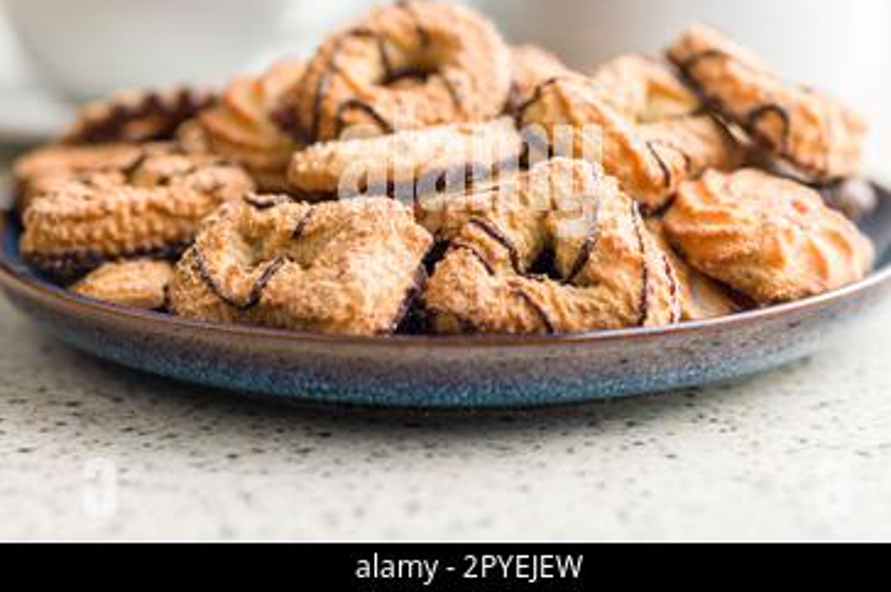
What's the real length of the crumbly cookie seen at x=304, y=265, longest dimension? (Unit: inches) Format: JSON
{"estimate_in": 2.1}

